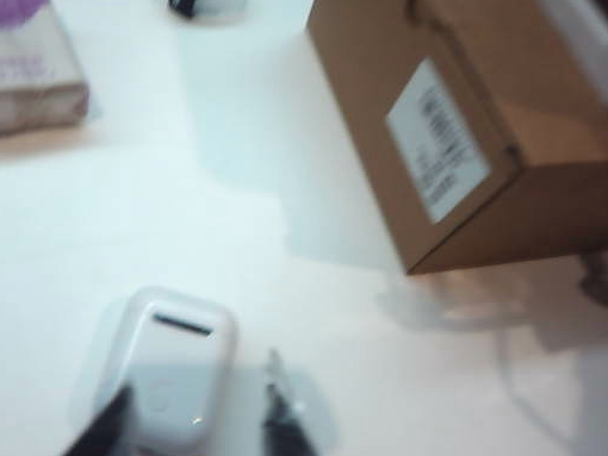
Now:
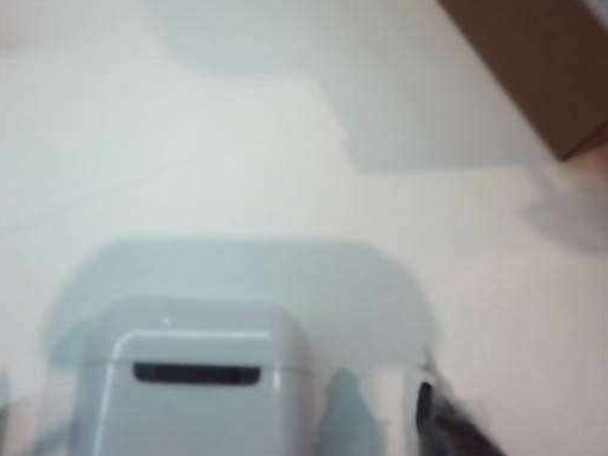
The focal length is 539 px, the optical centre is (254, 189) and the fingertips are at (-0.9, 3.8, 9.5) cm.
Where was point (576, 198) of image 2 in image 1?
[409, 297]
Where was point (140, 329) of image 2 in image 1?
[160, 300]
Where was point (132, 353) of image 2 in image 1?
[155, 309]
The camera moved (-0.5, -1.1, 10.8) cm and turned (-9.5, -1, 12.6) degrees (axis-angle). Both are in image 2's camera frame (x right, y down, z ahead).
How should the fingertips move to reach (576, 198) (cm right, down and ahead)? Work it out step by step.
Match in image 1: (409, 297)
Lens distortion: small
Corrected for the turn = (409, 297) rotated by (9.5, 1, -12.6) degrees = (427, 170)
Disparity in x = 427 - 576 = -149 px
Pixels from centre = 427 - 254 = 173 px
Depth = (focal length * move right - pixels from centre * move ahead) / disparity = (539 * (-0.5) - 173 * 10.8) / (-149) = (-269.5 - 1868.4) / (-149) = -2137.9 / (-149) = 14.3 cm
Right of the camera = (x - centre x) * depth / focal length = (576 - 254) * 14.3 / 539 = 8.5 cm
Down from the camera = (y - centre y) * depth / focal length = (198 - 189) * 14.3 / 539 = 0.2 cm
Offset = (right, down, depth) - fingertips = (8.5, 0.2, 14.3) - (-0.9, 3.8, 9.5) = (9.4, -3.6, 4.8) cm
Between the fingers? no
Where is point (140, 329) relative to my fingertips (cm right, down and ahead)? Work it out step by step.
Match in image 1: (160, 300)
Lens distortion: small
Corrected for the turn = (160, 300) rotated by (9.5, 1, -12.6) degrees = (188, 226)
Disparity in y = 226 - 329 = -103 px
Pixels from centre = 226 - 189 = 37 px
Depth = (focal length * move down - pixels from centre * move ahead) / disparity = (539 * (-1.1) - 37 * 10.8) / (-103) = (-592.9 - 399.6) / (-103) = -992.5 / (-103) = 9.6 cm
Right of the camera = (x - centre x) * depth / focal length = (140 - 254) * 9.6 / 539 = -2.0 cm
Down from the camera = (y - centre y) * depth / focal length = (329 - 189) * 9.6 / 539 = 2.5 cm
Offset = (right, down, depth) - fingertips = (-2.0, 2.5, 9.6) - (-0.9, 3.8, 9.5) = (-1.1, -1.3, 0.1) cm
Between the fingers? maybe
